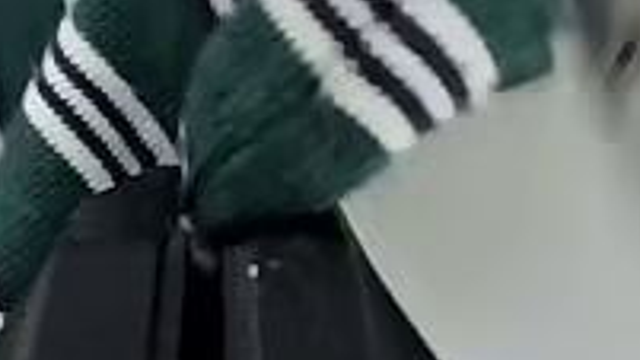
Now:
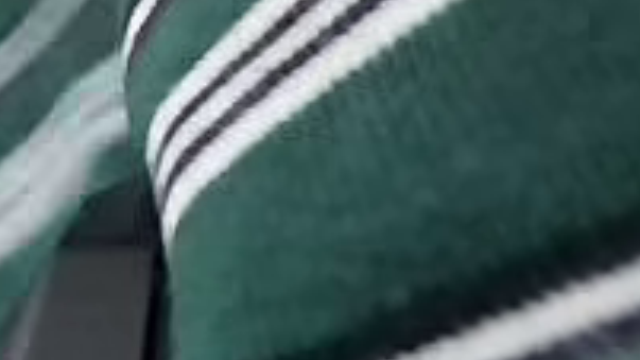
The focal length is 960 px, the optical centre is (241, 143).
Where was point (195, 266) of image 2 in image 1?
moved
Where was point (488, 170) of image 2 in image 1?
moved
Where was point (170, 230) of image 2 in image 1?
moved
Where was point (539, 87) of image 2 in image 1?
moved
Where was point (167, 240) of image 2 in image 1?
moved
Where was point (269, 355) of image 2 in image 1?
moved
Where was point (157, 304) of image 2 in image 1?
on the gripper
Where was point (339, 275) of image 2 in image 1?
moved
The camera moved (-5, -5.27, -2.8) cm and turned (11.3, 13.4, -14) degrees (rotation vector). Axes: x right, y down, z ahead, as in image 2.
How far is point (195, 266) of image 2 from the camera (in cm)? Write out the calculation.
In image 1: it moved, so can't triangulate
Depth by eye ≈ 6.6 cm
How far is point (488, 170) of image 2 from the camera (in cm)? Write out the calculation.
In image 1: it moved, so can't triangulate
Depth by eye ≈ 5.5 cm
